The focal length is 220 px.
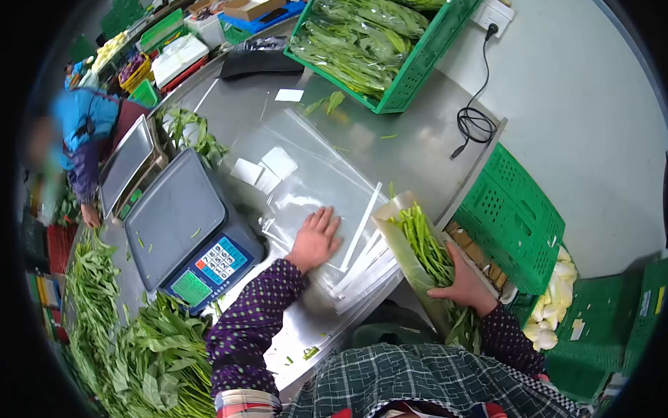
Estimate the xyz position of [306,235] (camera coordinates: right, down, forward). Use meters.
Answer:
(-0.063, 0.059, 0.491)

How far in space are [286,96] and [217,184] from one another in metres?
0.385

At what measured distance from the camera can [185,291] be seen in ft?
1.441

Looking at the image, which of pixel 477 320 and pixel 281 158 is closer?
pixel 477 320

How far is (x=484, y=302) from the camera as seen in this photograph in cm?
31.2

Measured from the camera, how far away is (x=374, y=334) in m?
0.351

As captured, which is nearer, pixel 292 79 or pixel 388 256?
pixel 388 256

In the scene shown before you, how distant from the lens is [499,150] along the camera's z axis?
743mm

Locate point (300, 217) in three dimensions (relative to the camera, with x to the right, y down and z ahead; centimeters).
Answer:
(-8.5, 2.1, 55.4)

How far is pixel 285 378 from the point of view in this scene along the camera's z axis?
1.489 feet

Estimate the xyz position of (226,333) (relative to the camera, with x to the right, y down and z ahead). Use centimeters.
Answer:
(-16.6, 18.9, 26.4)

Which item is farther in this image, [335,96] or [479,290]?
[335,96]

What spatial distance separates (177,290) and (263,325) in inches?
12.22

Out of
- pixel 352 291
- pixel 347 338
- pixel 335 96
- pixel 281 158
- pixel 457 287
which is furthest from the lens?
pixel 335 96

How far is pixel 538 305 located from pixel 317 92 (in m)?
1.394

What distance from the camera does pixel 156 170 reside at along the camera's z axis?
21.17 inches

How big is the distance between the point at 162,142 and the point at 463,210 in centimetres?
115.1

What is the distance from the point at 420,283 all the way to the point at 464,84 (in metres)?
0.824

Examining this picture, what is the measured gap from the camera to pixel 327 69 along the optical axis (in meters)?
0.527

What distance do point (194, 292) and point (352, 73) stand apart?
718 mm

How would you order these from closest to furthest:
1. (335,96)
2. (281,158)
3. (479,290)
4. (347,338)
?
1. (479,290)
2. (347,338)
3. (281,158)
4. (335,96)

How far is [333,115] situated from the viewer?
657mm

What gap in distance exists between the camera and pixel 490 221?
65.5cm
